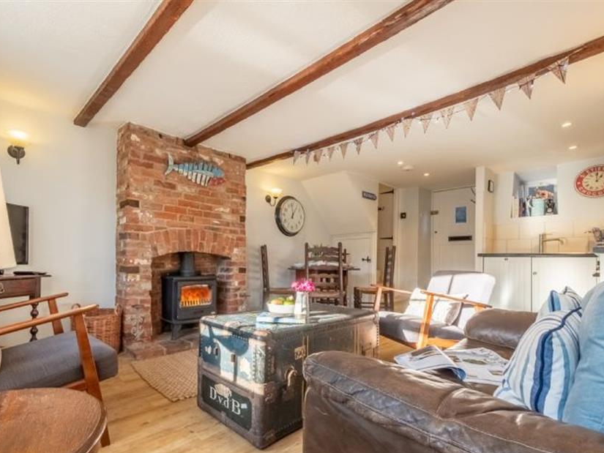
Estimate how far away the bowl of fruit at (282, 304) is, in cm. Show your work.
Edges: (266, 304), (294, 304)
Actual span ≈ 17.1 cm
Apparent span = 294 − 266 = 28 px
Focal length ≈ 340 px
Distance from the camera = focal length × actual span ÷ apparent span = 340 × 17.1 ÷ 28 = 207.6 cm
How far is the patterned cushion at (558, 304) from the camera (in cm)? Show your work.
Edges: (536, 314), (581, 304)
Actual span ≈ 17.7 cm
Apparent span = √((581 − 536)² + (314 − 304)²) = 46 px
Distance from the camera = focal length × actual span ÷ apparent span = 340 × 17.7 ÷ 46 = 130.8 cm
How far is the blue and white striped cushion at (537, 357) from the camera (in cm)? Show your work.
Edges: (578, 307), (538, 414)
Actual span ≈ 30.6 cm
Apparent span = √((578 − 538)² + (414 − 307)²) = 114 px
Distance from the camera = focal length × actual span ÷ apparent span = 340 × 30.6 ÷ 114 = 91.3 cm
